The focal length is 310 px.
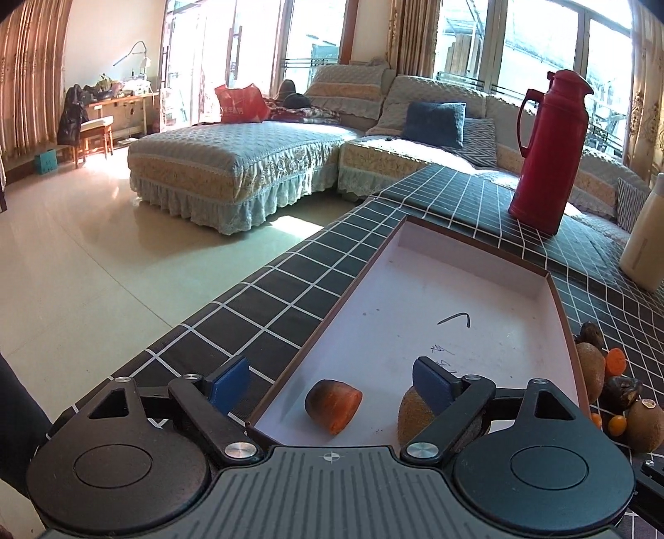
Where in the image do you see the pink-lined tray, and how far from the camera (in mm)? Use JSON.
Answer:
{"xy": [477, 302], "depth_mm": 320}

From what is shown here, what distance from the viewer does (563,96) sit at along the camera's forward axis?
1.388 feet

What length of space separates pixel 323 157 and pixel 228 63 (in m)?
1.815

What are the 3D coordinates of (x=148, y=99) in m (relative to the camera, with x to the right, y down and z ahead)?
(-2.579, -2.642, 3.195)

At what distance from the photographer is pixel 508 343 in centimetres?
27.0

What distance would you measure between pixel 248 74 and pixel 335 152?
1901mm

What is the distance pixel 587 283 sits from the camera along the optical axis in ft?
1.351

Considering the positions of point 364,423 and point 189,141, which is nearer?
point 364,423

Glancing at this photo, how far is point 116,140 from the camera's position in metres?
3.101

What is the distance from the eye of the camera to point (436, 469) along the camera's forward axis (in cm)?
5.4

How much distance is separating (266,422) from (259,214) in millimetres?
1278

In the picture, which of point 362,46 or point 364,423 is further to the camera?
point 362,46

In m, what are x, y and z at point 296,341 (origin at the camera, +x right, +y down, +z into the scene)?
(-0.029, 0.042, 0.241)

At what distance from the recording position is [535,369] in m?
0.244

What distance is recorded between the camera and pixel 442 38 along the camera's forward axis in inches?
71.32

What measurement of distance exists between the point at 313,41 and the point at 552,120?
114.63 inches

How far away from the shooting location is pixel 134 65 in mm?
2822

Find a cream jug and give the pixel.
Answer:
(643, 241)

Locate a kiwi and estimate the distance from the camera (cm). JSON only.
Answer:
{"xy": [410, 411], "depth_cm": 16.0}

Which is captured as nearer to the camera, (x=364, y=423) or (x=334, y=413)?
(x=334, y=413)
